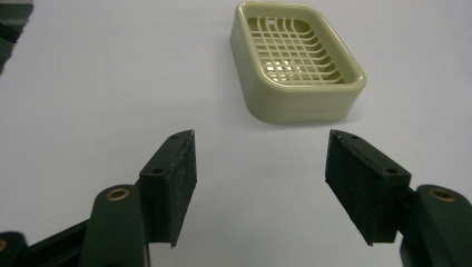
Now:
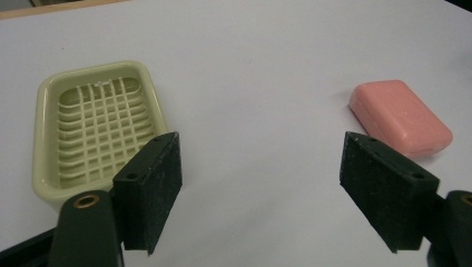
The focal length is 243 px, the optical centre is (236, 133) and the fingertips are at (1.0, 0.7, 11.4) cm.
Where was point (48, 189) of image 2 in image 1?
[271, 81]
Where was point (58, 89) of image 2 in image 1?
[247, 14]
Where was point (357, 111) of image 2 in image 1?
out of view
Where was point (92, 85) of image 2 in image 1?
[269, 18]
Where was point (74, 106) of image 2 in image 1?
[255, 32]
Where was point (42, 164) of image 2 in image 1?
[260, 62]
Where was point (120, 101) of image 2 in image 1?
[294, 38]
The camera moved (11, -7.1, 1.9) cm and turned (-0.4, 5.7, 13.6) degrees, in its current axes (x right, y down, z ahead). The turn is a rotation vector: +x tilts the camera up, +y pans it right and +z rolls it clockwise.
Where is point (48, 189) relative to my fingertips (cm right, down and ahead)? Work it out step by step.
Same point in image 1: (271, 81)
Lens distortion: small
With the camera's turn undone = (271, 81) rotated by (0.4, -5.7, -13.6) degrees = (234, 76)
Shift in x = 234 - 48 = 186 px
Pixels from centre = 234 - 236 = -2 px
Depth = (focal length * move right - pixels from centre * move ahead) / shift = (243 * 11 - (-2) * 1.9) / 186 = (2673 - (-3.8)) / 186 = 2676.8 / 186 = 14.4 cm
Right of the camera ≈ -11.3 cm
Down from the camera ≈ 3.4 cm
From the fingertips = (right, down, depth) - fingertips = (-11.3, 3.4, 14.4) - (1.0, 0.7, 11.4) = (-12.3, 2.7, 3.0) cm
Between the fingers? no
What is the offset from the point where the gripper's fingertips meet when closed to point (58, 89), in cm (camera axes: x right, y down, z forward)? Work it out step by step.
Same point in image 1: (247, 14)
Lens distortion: small
With the camera's turn undone = (247, 14) rotated by (0.4, -5.7, -13.6) degrees = (194, 15)
Shift in x = 194 - 58 = 136 px
Pixels from centre = 194 - 236 = -42 px
Depth = (focal length * move right - pixels from centre * move ahead) / shift = (243 * 11 - (-42) * 1.9) / 136 = (2673 - (-79.8)) / 136 = 2752.8 / 136 = 20.2 cm
Right of the camera ≈ -15.0 cm
Down from the camera ≈ -3.7 cm
From the fingertips = (right, down, depth) - fingertips = (-15.0, -3.7, 20.2) - (1.0, 0.7, 11.4) = (-16.0, -4.4, 8.8) cm
Between the fingers? no
